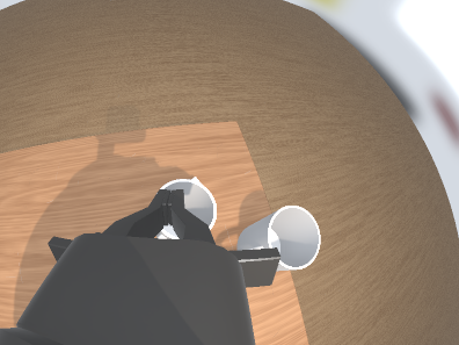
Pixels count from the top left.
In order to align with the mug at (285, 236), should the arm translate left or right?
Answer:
The mug at (285, 236)? right.
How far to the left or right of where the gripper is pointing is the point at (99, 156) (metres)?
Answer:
Maybe 0.157 m left.
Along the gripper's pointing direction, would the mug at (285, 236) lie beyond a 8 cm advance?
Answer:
yes
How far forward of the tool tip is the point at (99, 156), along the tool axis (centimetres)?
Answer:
19.4 cm more.
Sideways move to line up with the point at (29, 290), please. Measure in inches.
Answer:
Estimate: 9.5 in left.
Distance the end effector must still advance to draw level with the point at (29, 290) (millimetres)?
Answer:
Approximately 6 mm.
